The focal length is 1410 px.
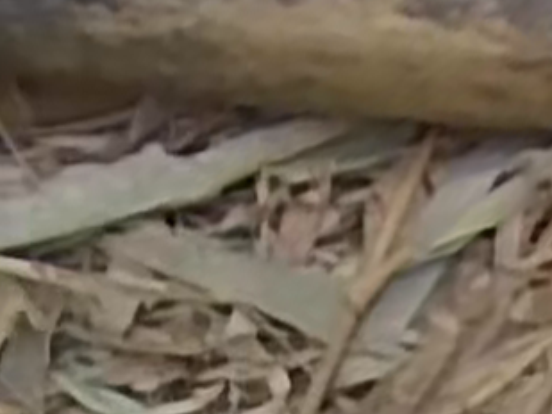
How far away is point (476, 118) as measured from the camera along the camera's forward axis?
857 millimetres

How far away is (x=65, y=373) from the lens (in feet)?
2.737

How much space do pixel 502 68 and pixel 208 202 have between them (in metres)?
0.198

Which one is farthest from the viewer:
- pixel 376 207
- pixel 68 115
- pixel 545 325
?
pixel 68 115

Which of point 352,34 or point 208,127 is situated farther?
point 208,127

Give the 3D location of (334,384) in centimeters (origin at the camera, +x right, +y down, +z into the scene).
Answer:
(3.3, 9.9, 79.6)

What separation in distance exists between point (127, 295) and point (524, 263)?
228 mm

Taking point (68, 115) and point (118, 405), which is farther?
point (68, 115)

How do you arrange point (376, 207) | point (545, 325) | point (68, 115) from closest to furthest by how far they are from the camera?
point (545, 325)
point (376, 207)
point (68, 115)

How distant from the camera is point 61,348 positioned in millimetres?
840

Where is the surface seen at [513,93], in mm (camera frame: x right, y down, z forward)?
(133, -64, 817)

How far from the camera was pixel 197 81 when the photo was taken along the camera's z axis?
865 mm

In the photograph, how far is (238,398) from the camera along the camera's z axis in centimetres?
79.4

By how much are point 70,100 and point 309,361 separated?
26.8cm

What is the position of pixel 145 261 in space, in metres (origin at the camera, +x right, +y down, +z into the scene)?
(-0.078, 0.033, 0.846)

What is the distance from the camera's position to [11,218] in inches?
33.82

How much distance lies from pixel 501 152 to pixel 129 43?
0.232 m

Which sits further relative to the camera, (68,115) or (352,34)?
(68,115)

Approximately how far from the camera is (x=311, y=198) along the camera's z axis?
2.875 ft

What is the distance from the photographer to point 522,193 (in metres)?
0.832

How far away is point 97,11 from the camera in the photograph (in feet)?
2.778

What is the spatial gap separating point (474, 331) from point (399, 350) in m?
0.043

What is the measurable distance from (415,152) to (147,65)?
6.88 inches
